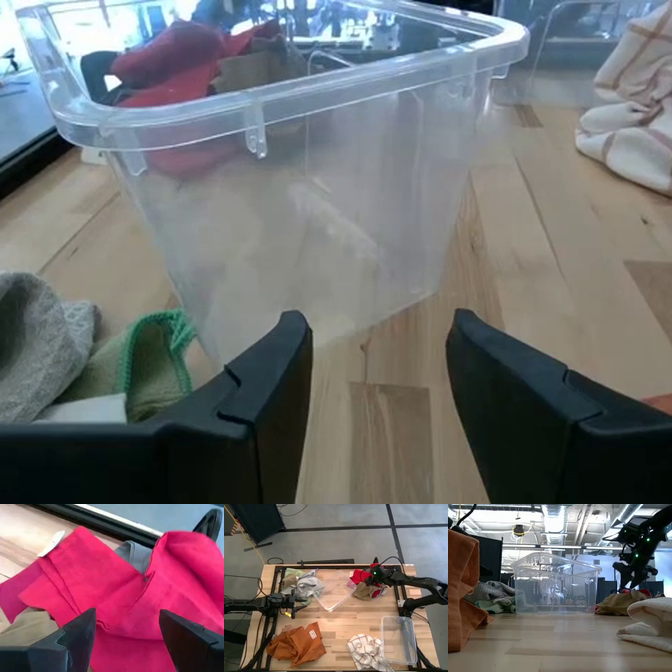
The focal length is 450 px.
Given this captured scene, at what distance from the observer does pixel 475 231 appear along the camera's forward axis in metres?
0.321

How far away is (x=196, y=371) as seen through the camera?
23.6 centimetres

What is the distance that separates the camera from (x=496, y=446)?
0.260ft

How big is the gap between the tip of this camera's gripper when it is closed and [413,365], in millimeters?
135

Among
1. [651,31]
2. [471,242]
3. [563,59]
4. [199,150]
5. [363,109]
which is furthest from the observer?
[563,59]

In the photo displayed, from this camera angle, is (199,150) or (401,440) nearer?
(199,150)

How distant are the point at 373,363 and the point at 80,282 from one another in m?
0.209

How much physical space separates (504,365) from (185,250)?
0.120m

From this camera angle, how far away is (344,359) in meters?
0.240

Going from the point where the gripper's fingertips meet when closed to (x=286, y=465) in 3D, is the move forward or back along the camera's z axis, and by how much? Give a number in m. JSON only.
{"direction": "back", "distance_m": 0.033}

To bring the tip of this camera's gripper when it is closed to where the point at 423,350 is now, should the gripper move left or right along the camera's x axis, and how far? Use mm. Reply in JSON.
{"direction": "right", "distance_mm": 37}

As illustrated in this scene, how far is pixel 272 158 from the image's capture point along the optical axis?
149 millimetres

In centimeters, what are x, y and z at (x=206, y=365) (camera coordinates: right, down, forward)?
(-6.8, 6.0, 23.8)

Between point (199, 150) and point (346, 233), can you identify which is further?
point (346, 233)

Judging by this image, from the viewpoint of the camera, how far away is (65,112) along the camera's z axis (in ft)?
0.392

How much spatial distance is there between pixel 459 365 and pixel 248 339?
139 millimetres

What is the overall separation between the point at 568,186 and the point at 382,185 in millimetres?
237

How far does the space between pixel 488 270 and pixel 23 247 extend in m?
0.342

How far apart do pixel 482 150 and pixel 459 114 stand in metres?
0.253

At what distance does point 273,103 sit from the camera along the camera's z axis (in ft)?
0.427

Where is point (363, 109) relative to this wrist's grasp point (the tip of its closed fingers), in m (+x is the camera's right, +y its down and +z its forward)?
(-0.001, -0.070, 0.049)

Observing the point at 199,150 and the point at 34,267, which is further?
the point at 34,267

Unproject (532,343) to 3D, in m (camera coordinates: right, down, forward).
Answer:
(0.106, 0.049, 0.243)

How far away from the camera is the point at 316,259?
0.202 metres

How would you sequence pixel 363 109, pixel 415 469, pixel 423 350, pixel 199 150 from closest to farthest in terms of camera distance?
pixel 199 150
pixel 363 109
pixel 415 469
pixel 423 350

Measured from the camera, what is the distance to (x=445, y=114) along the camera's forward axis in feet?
0.599

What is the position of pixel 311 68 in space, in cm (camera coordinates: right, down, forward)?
(-1.7, -13.1, 32.3)
